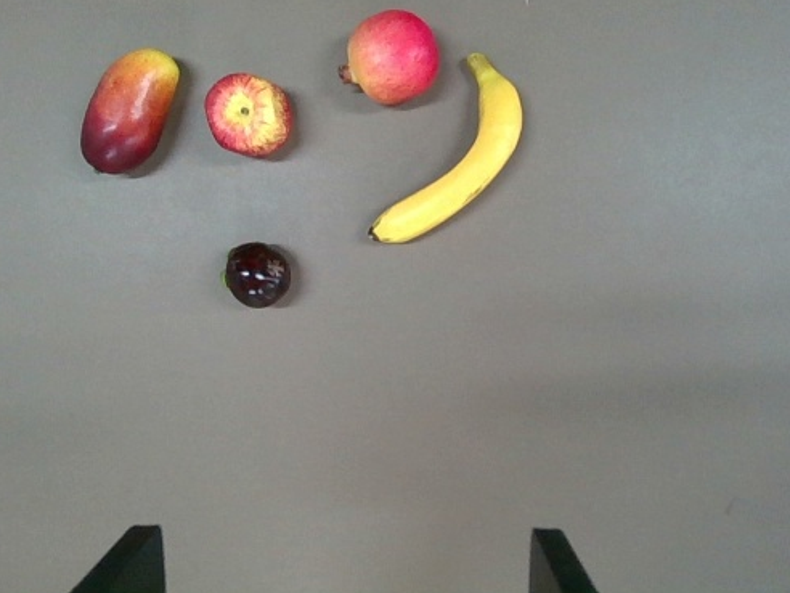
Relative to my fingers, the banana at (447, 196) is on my right.
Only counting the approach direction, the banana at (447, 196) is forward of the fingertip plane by 16.0 inches.
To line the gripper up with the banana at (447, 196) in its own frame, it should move 2.5 inches right and 5.6 inches up.
